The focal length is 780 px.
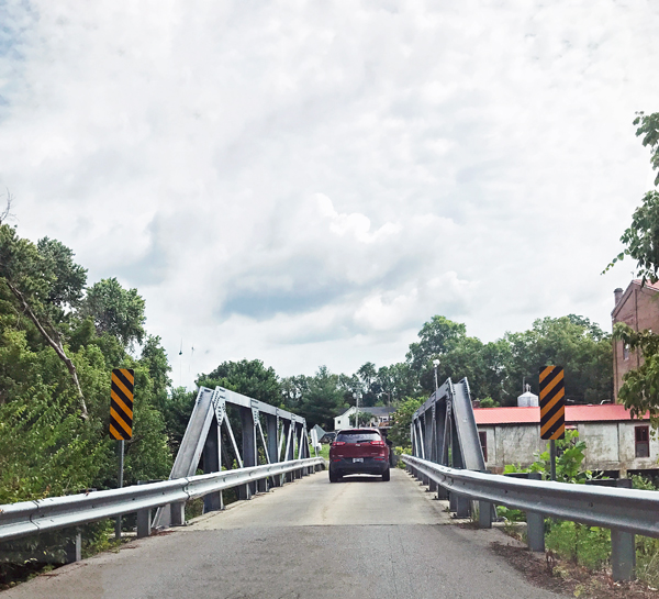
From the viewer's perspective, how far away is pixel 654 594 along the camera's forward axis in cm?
541

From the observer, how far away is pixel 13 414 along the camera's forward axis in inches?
320

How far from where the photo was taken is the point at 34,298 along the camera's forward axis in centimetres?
3838

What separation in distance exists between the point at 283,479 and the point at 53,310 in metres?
28.3

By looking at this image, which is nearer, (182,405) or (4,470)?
(4,470)

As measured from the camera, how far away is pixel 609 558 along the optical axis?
6.89 m

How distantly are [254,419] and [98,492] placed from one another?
1106cm

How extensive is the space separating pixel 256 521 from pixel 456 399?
404 cm

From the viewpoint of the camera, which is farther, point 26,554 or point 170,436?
point 170,436

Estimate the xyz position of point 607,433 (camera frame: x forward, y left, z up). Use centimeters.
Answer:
(4541, -1626, -783)

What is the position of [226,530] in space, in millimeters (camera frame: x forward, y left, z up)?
(10305, 1361, -3057)

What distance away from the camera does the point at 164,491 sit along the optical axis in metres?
10.2

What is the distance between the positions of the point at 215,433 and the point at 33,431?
20.7 ft

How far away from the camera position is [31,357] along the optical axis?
121ft

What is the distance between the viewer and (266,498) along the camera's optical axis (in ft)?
56.8

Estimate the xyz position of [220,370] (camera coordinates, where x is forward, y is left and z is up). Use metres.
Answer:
(65.06, 9.15, -5.97)

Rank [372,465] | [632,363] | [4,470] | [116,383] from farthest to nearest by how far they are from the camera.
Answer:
[632,363]
[372,465]
[116,383]
[4,470]

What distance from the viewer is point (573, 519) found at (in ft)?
20.7

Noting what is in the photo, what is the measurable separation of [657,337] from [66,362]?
968 inches

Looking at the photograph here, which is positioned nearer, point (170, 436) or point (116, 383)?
point (116, 383)

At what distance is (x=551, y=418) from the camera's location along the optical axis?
35.9 ft

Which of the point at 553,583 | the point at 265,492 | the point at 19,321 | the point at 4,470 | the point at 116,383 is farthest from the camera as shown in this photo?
the point at 19,321

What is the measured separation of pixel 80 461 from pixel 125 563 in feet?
4.68
